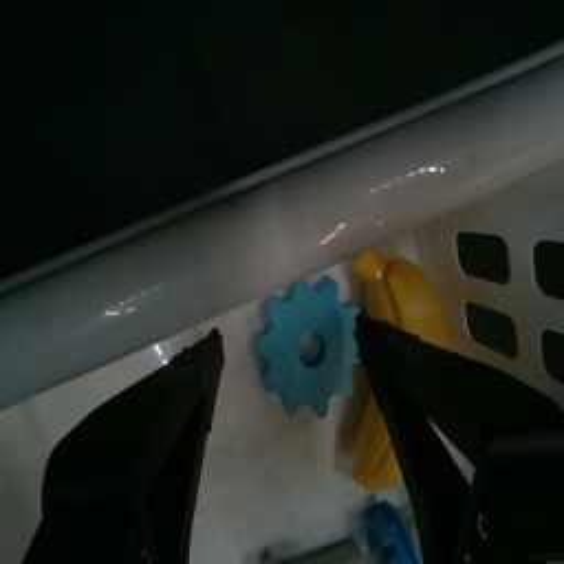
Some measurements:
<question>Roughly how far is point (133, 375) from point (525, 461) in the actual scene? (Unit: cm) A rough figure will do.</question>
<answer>~15 cm</answer>
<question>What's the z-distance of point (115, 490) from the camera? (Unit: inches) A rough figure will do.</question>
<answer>~3 in</answer>
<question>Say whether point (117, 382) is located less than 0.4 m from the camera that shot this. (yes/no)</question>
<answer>yes</answer>
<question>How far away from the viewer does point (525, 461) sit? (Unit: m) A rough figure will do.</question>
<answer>~0.07 m</answer>
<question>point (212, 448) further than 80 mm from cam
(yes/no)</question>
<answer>yes</answer>
